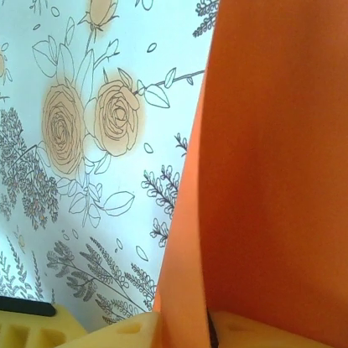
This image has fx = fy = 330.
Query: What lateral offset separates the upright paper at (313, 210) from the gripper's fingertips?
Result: right: 2.6 centimetres
